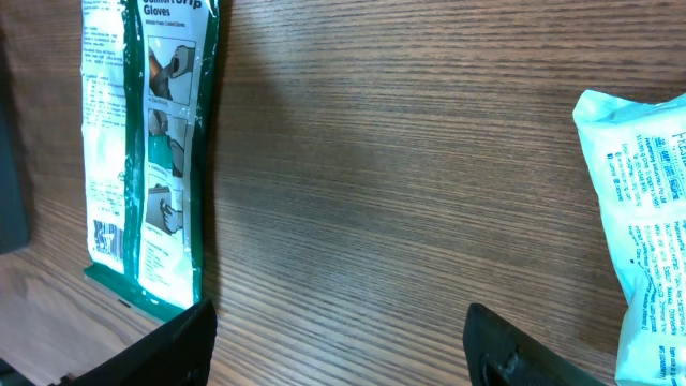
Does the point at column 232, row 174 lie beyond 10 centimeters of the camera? yes
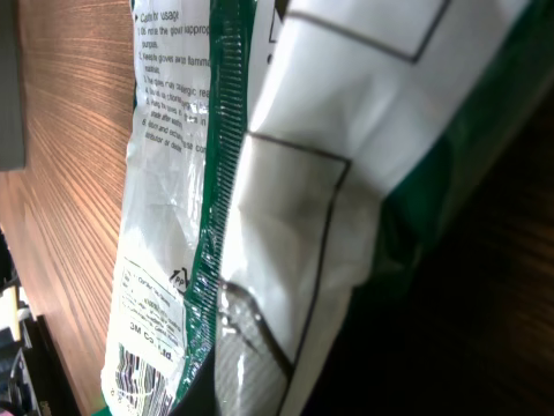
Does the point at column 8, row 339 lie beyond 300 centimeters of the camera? no
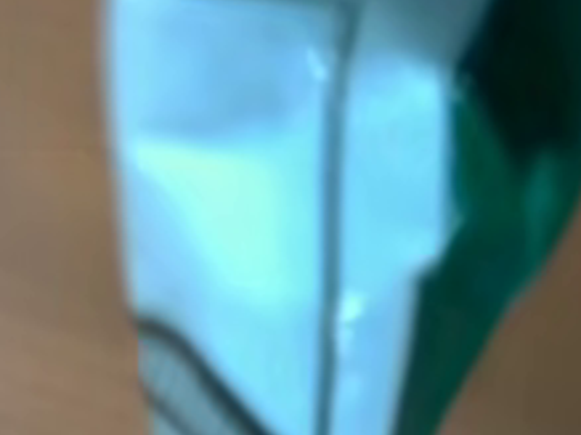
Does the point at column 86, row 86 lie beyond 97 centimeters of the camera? no
